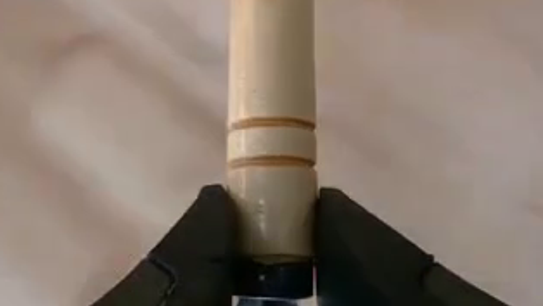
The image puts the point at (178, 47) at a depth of 0.177 meters.
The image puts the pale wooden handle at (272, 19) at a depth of 0.103 meters.
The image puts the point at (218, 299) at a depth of 0.067 meters.
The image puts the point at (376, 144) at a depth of 0.165 meters.
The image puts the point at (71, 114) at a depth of 0.185 meters.
